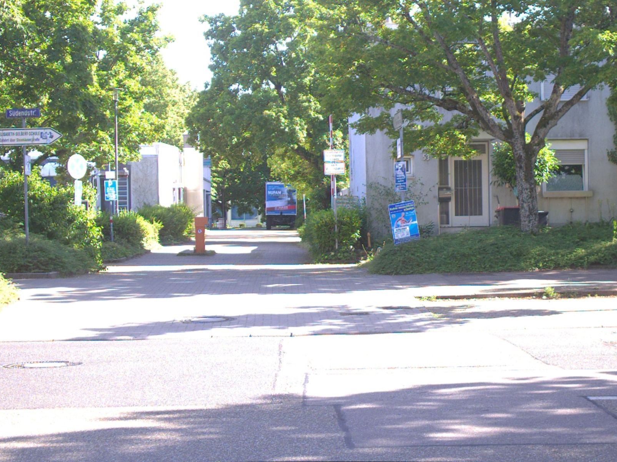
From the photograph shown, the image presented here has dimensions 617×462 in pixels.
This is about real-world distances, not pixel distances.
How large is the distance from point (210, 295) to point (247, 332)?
16.9 feet

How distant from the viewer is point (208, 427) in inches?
362

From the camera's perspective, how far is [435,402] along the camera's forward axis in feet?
33.0

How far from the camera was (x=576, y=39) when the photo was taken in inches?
1108

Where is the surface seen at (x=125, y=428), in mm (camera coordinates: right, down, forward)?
(-1256, 1347, 9077)

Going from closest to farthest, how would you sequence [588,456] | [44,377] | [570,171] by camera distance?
1. [588,456]
2. [44,377]
3. [570,171]

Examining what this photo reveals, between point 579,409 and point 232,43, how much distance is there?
52.5 meters

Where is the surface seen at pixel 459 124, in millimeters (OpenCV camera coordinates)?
(4259, -3007, 37331)

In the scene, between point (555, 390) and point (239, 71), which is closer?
point (555, 390)

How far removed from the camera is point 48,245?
27.1 m

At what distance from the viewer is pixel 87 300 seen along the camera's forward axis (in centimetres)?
2139

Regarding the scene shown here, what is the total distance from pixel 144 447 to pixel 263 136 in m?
55.2

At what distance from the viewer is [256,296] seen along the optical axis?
21.8 m

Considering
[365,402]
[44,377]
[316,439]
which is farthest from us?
[44,377]

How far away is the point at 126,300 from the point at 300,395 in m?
11.2

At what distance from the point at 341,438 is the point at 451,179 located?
29.2m

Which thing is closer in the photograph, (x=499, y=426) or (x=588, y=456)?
(x=588, y=456)

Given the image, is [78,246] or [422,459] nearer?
[422,459]

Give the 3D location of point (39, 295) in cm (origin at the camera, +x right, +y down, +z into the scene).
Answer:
(-453, 109, 2232)

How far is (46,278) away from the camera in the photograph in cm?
2584

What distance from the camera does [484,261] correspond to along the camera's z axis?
2644 centimetres

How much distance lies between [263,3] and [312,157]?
9637mm

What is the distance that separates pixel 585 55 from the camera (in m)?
27.3
